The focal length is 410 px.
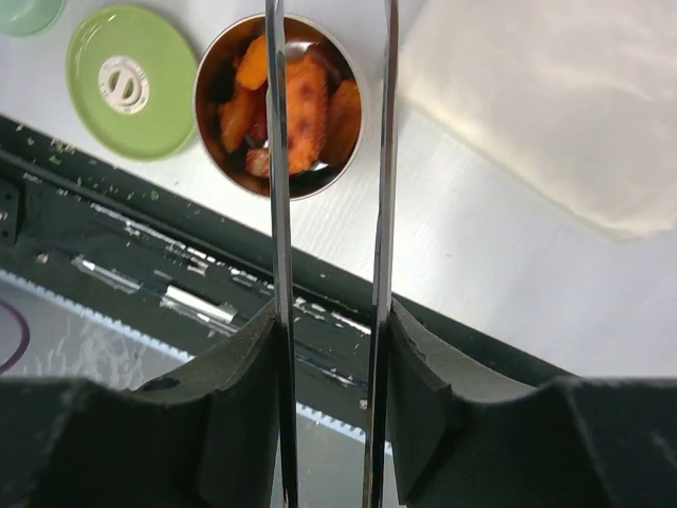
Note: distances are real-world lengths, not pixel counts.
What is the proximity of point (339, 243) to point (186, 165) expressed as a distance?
147 millimetres

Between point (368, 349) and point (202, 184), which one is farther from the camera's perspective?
point (368, 349)

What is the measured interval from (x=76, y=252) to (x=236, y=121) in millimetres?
233

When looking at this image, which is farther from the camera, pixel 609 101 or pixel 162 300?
pixel 162 300

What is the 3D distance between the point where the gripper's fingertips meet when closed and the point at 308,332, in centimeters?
25.4

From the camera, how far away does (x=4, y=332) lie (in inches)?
17.98

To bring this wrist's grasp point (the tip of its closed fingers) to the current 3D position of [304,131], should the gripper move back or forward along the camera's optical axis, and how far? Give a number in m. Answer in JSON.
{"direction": "forward", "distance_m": 0.126}

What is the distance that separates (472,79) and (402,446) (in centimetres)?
26.2

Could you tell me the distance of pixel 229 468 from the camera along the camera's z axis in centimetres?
6.7

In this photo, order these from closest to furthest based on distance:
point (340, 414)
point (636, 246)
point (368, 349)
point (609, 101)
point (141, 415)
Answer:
1. point (141, 415)
2. point (609, 101)
3. point (636, 246)
4. point (368, 349)
5. point (340, 414)

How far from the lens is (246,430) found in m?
0.074

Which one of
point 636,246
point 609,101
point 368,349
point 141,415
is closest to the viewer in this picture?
point 141,415

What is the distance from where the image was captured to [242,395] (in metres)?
0.073

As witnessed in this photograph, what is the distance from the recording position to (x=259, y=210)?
0.359 meters

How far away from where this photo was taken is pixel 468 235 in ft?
1.109

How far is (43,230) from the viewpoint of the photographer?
39.8cm

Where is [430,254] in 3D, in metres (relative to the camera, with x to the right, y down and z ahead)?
(0.077, -0.001, 0.349)

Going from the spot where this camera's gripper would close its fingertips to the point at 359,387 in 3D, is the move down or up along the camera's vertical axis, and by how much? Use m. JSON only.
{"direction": "down", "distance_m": 0.113}

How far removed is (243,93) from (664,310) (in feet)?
1.221

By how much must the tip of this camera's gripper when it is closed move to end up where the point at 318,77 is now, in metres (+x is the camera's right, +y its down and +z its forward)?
(-0.011, -0.132, 0.117)

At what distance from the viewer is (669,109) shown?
0.873 feet

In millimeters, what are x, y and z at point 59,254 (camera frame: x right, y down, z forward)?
(-275, -1, 404)

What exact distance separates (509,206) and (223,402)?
1.017 ft

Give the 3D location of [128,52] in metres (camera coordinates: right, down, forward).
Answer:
(-0.162, -0.157, 0.316)

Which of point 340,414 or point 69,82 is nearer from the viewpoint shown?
point 69,82

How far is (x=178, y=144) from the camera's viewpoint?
336mm

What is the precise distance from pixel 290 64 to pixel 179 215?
190 millimetres
